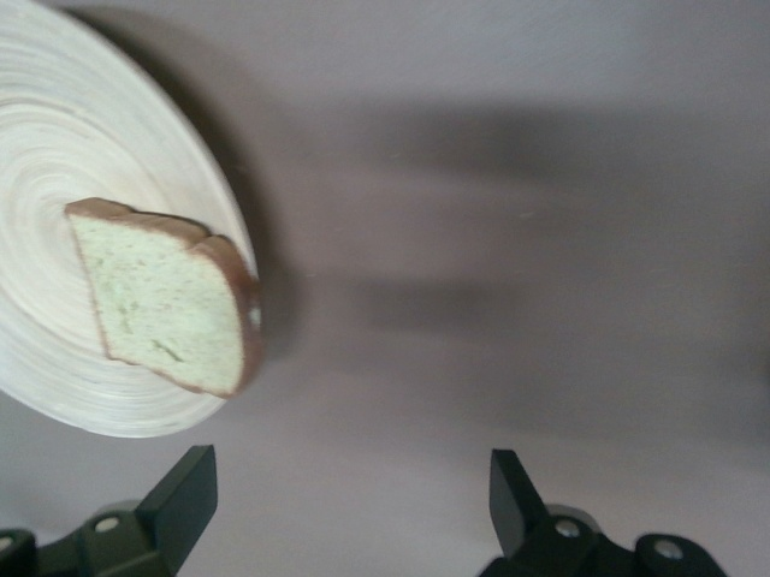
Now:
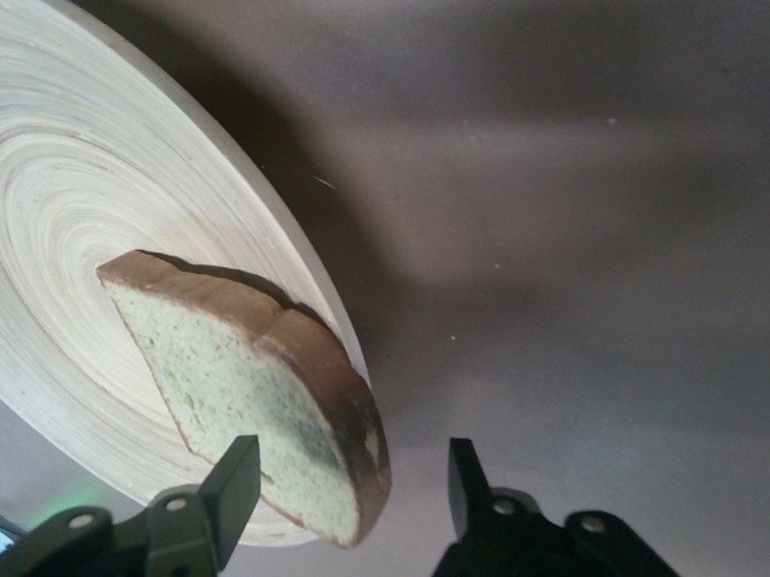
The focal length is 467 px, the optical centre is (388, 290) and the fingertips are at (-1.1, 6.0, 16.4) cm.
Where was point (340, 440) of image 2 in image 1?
[239, 306]
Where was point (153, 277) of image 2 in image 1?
[115, 213]
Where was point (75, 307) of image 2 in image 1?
[19, 241]
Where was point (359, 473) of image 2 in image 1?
[247, 330]
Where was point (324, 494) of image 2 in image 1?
[221, 355]
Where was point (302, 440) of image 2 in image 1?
[213, 315]
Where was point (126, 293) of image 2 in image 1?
[90, 223]
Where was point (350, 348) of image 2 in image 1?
[248, 260]
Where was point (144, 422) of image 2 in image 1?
[61, 343]
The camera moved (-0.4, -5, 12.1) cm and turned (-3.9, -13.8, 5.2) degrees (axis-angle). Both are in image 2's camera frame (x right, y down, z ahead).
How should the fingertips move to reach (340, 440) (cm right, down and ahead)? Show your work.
Same point in image 1: (239, 306)
Lens distortion: small
With the camera's turn undone = (239, 306) rotated by (3.9, 13.8, -5.2) degrees = (357, 282)
Shift in y = 282 - 440 = -158 px
Pixels from centre = 282 - 290 = -8 px
Depth = (focal length * move down - pixels from centre * move ahead) / shift = (467 * (-5) - (-8) * 12.1) / (-158) = (-2335 - (-96.8)) / (-158) = -2238.2 / (-158) = 14.2 cm
Right of the camera = (x - centre x) * depth / focal length = (340 - 388) * 14.2 / 467 = -1.5 cm
Down from the camera = (y - centre y) * depth / focal length = (440 - 290) * 14.2 / 467 = 4.6 cm
Offset = (right, down, depth) - fingertips = (-1.5, 4.6, 14.2) - (-1.1, 6.0, 16.4) = (-0.4, -1.4, -2.2) cm
Would the fingertips close on that exact spot? maybe
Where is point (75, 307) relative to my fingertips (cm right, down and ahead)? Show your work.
Same point in image 1: (19, 241)
Lens distortion: small
With the camera's turn undone = (19, 241) rotated by (3.9, 13.8, -5.2) degrees = (170, 242)
Shift in x = 170 - 75 = 95 px
Pixels from centre = 170 - 388 = -218 px
Depth = (focal length * move right - pixels from centre * move ahead) / shift = (467 * (-0.4) - (-218) * 12.1) / 95 = (-186.8 - (-2637.8)) / 95 = 2451 / 95 = 25.8 cm
Right of the camera: about -17.5 cm
Down from the camera: about 0.9 cm
Offset = (right, down, depth) - fingertips = (-17.5, 0.9, 25.8) - (-1.1, 6.0, 16.4) = (-16.4, -5.1, 9.4) cm
Would the fingertips close on that exact spot? no
